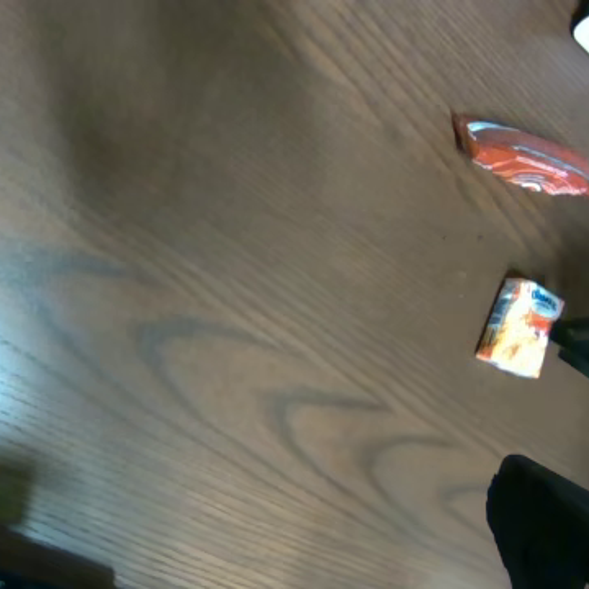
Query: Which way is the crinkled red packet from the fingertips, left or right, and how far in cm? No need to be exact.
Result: 25 cm right
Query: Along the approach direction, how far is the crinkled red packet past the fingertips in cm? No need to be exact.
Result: 37 cm
